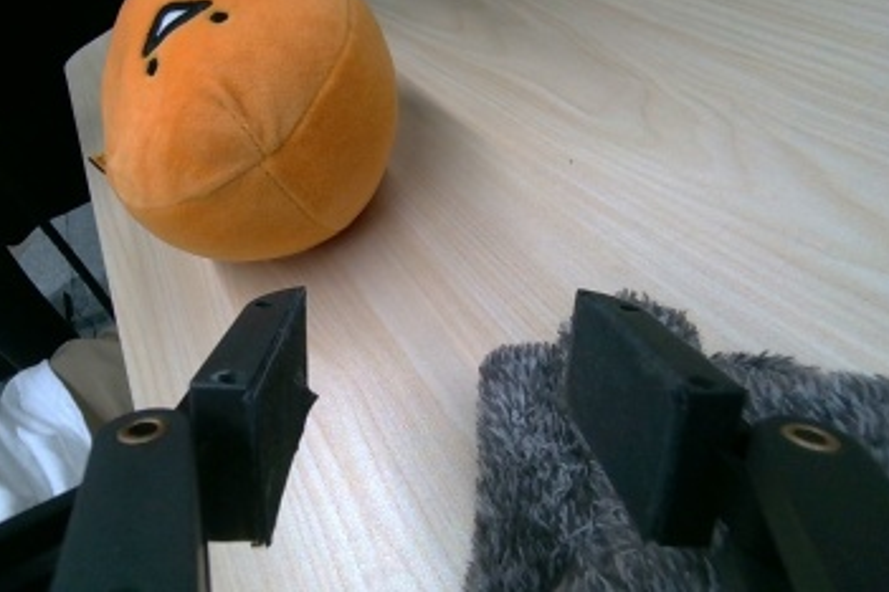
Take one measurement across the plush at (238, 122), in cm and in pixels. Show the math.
True span: about 10.7 cm
Edge pixels: (102, 122), (396, 122)
Span in pixels = 396 - 102 = 294 px
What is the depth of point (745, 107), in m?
0.206
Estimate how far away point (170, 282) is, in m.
0.268
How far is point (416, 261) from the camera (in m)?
0.220
